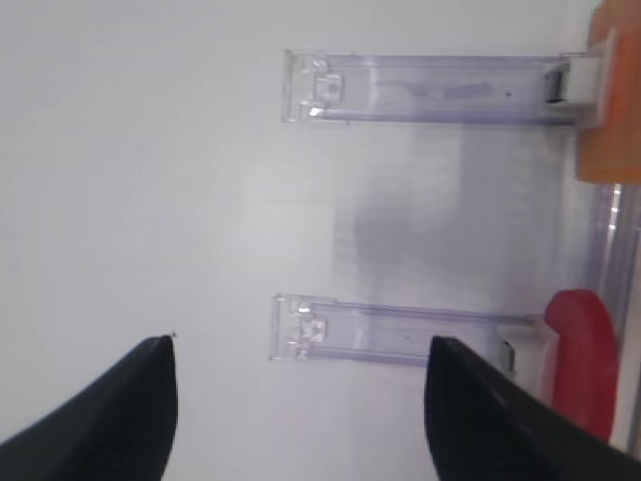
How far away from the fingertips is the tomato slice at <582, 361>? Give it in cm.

16.2

